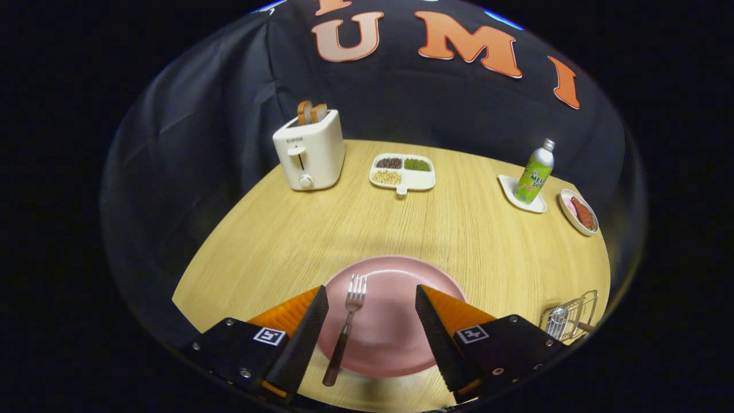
does the camera sit more than 700 mm from the spot at pixel 414,250
Return a boolean.
Answer: False
Say the depth of the spot at pixel 364,244. Measure in millimeters.
Answer: 325 mm, roughly.
Give the pixel coordinates of a fork. Write 'missing' for anything that's not in the picture.
Answer: 346,327
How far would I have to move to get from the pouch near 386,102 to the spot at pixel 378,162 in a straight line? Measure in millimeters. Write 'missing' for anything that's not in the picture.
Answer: missing
